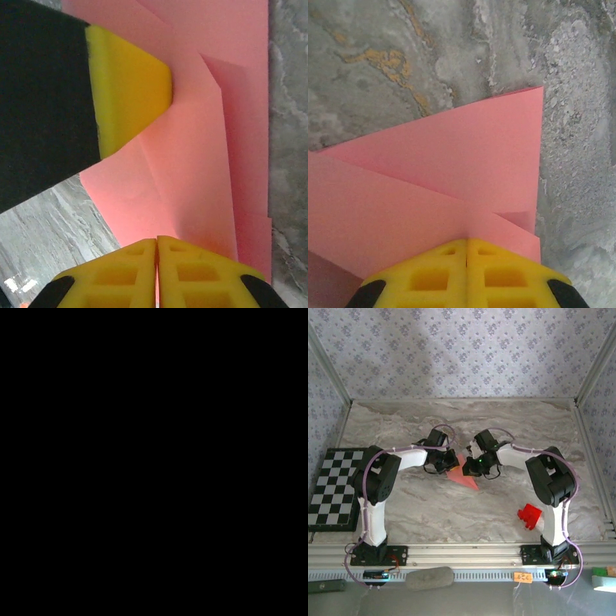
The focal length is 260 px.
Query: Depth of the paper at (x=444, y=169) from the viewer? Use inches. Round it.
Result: 3 in
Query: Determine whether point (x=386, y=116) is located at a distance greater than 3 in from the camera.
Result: No
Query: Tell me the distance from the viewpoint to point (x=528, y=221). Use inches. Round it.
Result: 4 in
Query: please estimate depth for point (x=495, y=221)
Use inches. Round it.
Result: 4 in
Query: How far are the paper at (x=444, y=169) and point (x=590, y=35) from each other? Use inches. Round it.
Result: 3 in
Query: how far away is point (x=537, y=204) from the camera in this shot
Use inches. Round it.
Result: 5 in
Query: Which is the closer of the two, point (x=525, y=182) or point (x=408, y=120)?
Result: Point (x=408, y=120)
